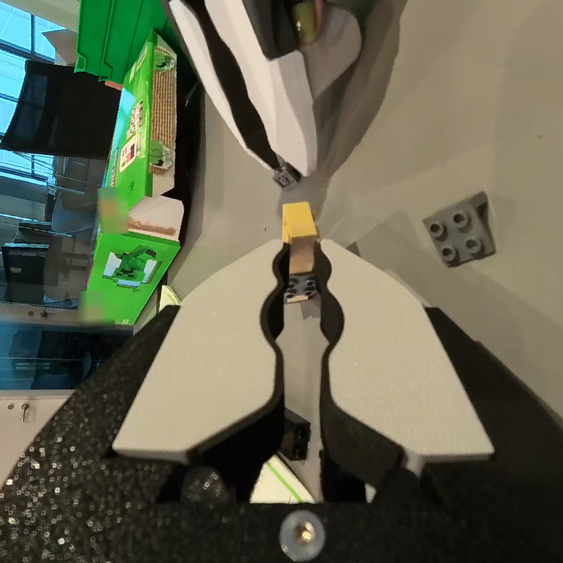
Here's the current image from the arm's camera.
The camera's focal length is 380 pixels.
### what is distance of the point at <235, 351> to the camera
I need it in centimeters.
8.3 cm

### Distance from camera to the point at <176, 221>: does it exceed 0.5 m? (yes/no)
no

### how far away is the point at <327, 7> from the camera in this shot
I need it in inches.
6.1 in

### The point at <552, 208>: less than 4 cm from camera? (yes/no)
no

